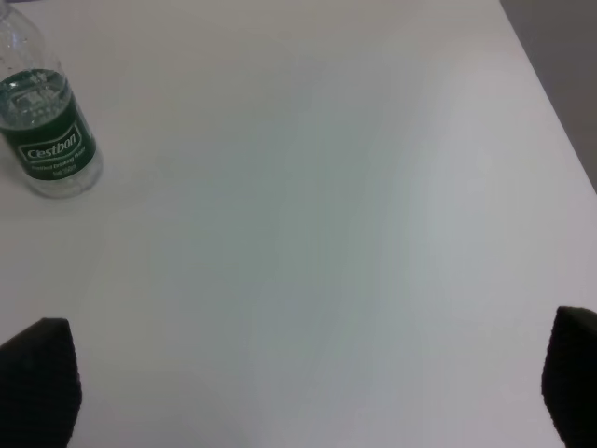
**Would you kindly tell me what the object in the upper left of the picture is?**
A plastic water bottle

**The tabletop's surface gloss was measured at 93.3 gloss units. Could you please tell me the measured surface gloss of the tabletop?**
93.3 gloss units

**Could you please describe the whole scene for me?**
A clear plastic bottle with a green Cestbon label stands near the upper left of a plain, pale tabletop. The rest of the surface is empty, with a darker area past its edge on the right. Two black gripper fingers are visible at the lower left and right of the picture.

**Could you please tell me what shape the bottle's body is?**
Roughly cylindrical

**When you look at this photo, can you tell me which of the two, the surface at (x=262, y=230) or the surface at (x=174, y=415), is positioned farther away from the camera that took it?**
The surface at (x=262, y=230), by depth.

